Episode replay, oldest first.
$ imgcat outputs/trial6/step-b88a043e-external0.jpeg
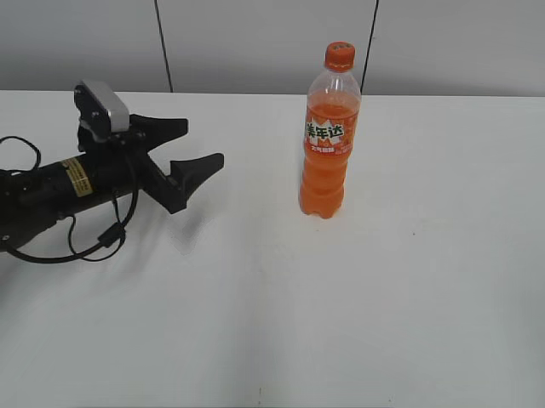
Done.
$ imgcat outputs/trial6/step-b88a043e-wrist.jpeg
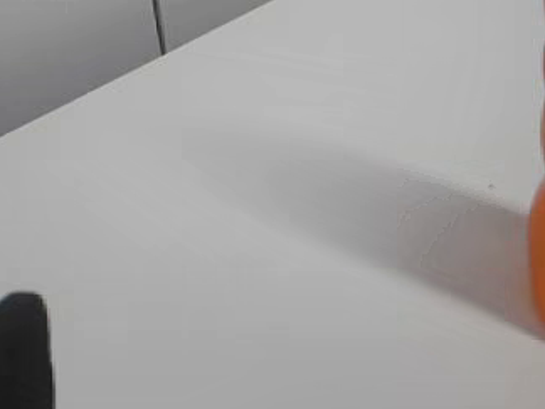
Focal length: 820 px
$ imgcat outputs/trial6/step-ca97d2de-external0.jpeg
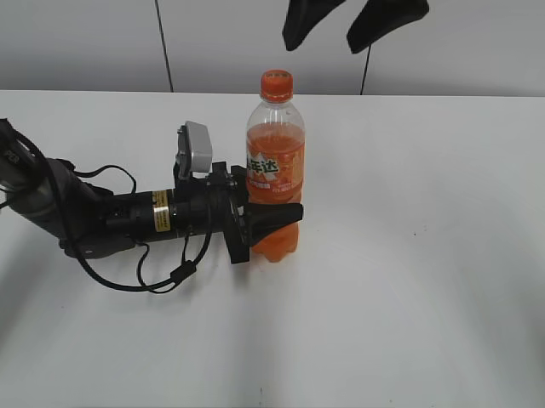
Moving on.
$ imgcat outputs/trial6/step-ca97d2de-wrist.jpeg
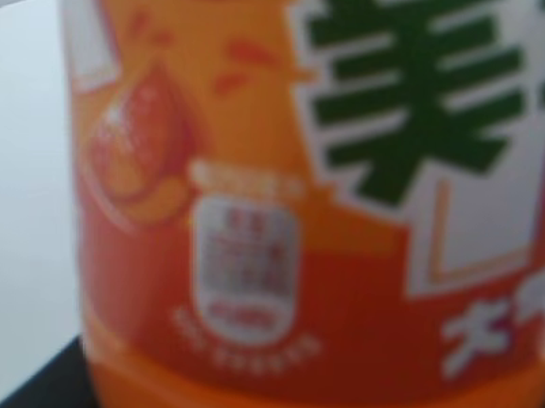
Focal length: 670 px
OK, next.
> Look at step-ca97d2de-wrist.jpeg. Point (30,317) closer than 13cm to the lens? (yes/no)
no
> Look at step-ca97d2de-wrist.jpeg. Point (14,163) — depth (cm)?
29.5cm
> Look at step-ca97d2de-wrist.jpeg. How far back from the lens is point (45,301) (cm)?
22.1cm
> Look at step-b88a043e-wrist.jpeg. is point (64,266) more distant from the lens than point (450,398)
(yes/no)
yes
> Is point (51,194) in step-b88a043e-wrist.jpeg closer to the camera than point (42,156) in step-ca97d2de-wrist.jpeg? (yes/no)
no
